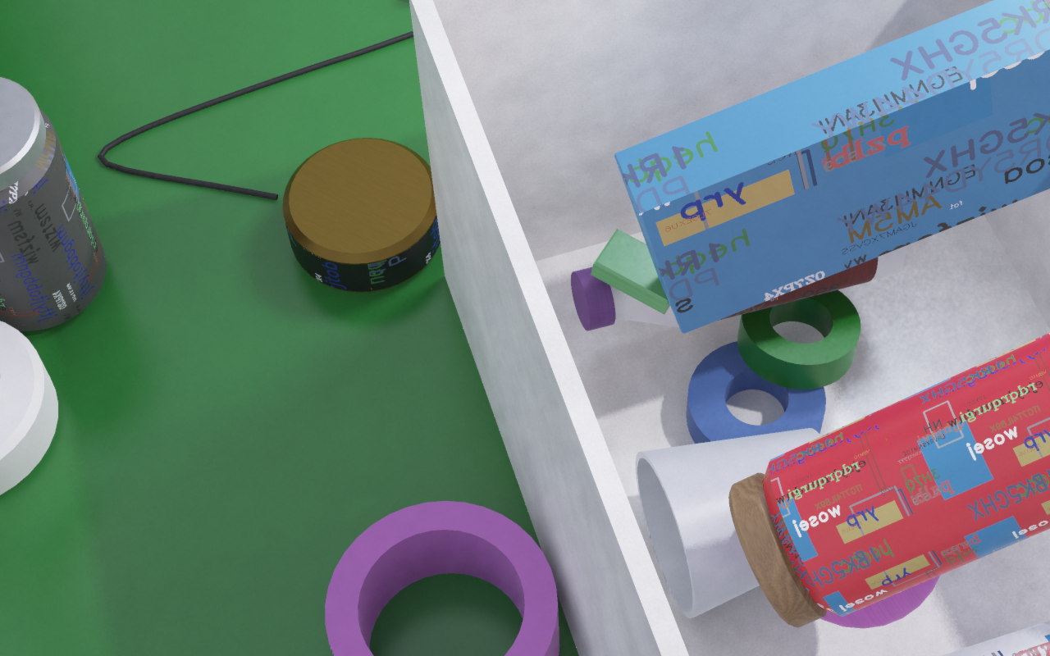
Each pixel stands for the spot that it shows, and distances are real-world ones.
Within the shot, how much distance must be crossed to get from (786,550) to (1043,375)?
11.6 centimetres

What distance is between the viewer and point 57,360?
91.9 cm

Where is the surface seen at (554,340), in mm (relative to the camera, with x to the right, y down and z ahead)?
(11, 5, 654)

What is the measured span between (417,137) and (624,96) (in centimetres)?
18.3

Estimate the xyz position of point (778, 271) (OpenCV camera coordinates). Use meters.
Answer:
(0.114, -0.026, 0.775)

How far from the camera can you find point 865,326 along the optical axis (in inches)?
35.80

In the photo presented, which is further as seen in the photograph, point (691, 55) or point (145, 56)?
point (145, 56)

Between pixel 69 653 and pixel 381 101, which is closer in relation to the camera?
pixel 69 653

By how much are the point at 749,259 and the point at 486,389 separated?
0.188m

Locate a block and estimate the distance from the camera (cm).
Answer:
(631, 271), 81.5 cm

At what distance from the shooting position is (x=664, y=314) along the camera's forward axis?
2.753 feet

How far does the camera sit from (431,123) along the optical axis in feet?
2.647

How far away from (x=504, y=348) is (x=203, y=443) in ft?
0.657

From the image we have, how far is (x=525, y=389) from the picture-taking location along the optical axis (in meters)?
0.740

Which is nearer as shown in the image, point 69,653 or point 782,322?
point 69,653

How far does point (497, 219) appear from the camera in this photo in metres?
0.686

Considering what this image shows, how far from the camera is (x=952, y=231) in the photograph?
0.940 metres

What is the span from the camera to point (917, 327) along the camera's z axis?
0.908 metres
